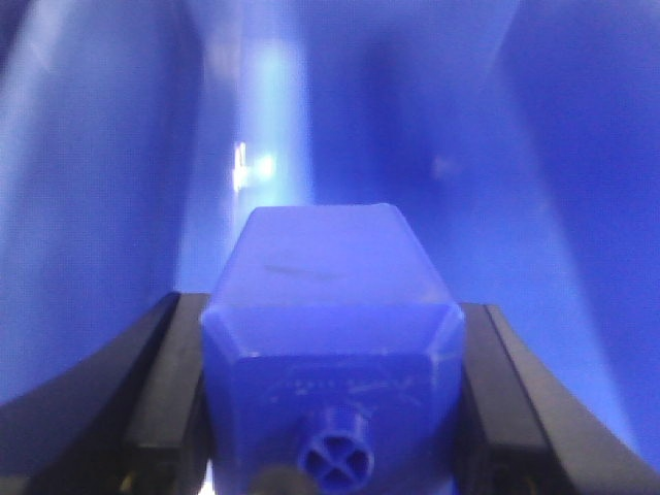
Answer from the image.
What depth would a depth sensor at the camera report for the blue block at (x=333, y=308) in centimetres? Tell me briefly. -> About 8.1 centimeters.
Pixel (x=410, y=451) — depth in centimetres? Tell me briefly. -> Maybe 8.3 centimeters.
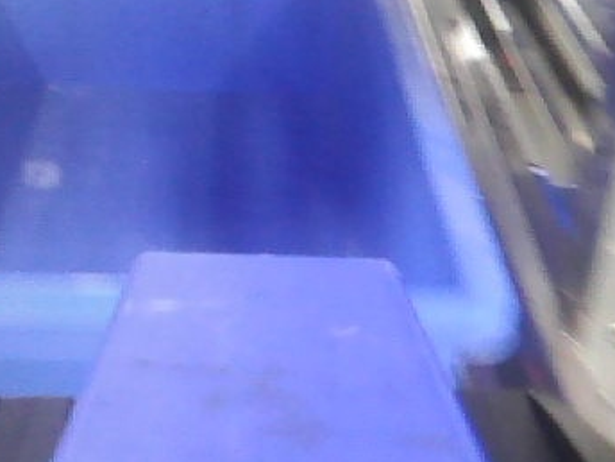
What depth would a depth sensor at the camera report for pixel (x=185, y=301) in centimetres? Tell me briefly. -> About 10.4 centimeters.
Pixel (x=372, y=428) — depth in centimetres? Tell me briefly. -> Maybe 8.2 centimeters.
